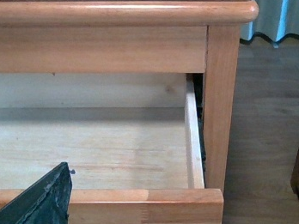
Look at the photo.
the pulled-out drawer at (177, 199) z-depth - 25 cm
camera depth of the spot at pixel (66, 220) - 10 cm
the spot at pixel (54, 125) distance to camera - 52 cm
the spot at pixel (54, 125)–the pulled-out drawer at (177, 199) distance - 31 cm
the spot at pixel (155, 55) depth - 40 cm
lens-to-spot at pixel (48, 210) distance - 9 cm
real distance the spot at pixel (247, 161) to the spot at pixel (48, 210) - 84 cm
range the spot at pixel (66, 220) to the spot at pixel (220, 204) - 17 cm
